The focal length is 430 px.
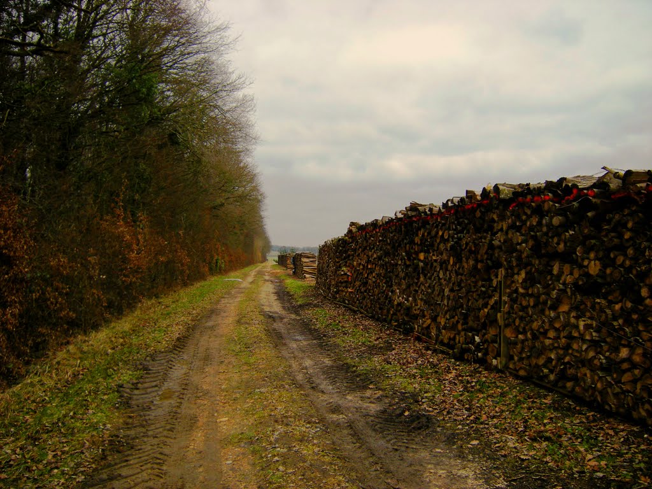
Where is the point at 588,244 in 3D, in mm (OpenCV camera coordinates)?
(2850, 3, 4707)

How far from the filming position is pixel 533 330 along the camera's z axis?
18.0ft

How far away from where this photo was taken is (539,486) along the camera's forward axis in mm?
3451

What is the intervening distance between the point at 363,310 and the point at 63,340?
24.7 feet

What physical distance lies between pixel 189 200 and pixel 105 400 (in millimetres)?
18202

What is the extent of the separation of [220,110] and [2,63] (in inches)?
465

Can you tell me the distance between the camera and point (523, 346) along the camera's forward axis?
5.69 meters

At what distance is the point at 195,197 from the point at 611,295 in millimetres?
22073

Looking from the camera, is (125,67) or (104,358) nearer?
(104,358)

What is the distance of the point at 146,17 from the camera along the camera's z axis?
521 inches

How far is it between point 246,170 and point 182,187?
13.4 metres

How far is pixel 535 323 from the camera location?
546cm

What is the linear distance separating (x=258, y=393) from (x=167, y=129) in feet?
50.6

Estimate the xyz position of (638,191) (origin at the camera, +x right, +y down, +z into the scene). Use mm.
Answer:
(2979, -501, 4137)

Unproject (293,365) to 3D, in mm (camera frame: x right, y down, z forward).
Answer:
(-555, 2082, 7484)

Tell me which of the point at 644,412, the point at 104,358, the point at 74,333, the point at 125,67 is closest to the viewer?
the point at 644,412

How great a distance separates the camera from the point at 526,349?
18.4 ft

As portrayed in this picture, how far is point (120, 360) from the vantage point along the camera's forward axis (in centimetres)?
792

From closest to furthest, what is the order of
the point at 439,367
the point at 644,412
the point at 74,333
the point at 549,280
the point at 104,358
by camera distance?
the point at 644,412 < the point at 549,280 < the point at 439,367 < the point at 104,358 < the point at 74,333

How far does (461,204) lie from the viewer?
730 cm

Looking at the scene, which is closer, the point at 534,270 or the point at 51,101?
the point at 534,270

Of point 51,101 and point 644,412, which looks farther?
point 51,101

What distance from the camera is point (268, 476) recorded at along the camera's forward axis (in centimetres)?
377
